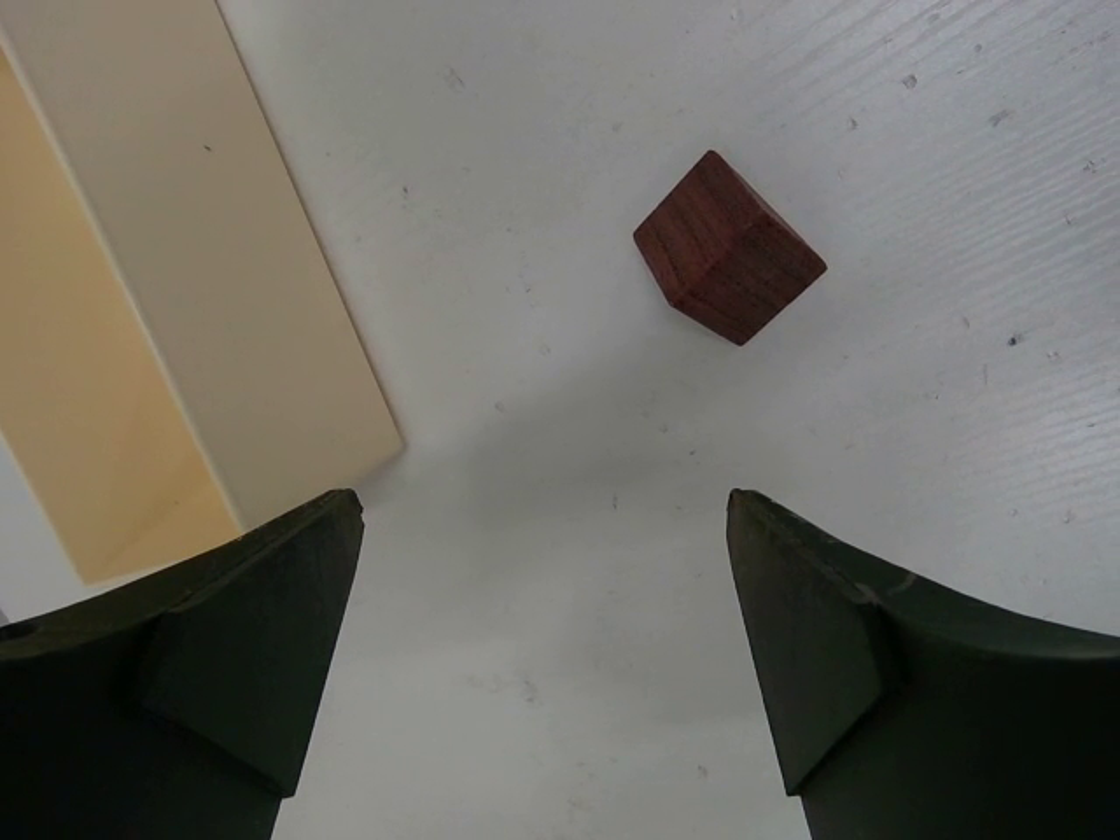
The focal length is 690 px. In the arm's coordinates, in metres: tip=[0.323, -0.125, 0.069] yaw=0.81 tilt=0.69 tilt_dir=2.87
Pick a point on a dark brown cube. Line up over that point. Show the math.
Dark brown cube: at (728, 263)
Where the gripper would land: (614, 432)
Error right in the picture ≈ 0.032 m
Error up in the picture ≈ 0.050 m
Picture right, in the arm's axes = (cos(yaw), sin(yaw)) = (cos(0.81), sin(0.81)) = (0.689, 0.724)
Picture up, in the arm's axes = (-sin(yaw), cos(yaw)) = (-0.724, 0.689)
Move = error right × picture right + error up × picture up = 0.032 × (0.689, 0.724) + 0.050 × (-0.724, 0.689) = (-0.014, 0.058) m
Target = tip + move = (0.323, -0.125) + (-0.014, 0.058) = (0.309, -0.067) m
Distance to move = √((-0.014)² + 0.058²) = 0.060 m
Already lined up (within 0.02 m)? 0.060 ≥ 0.02, so no
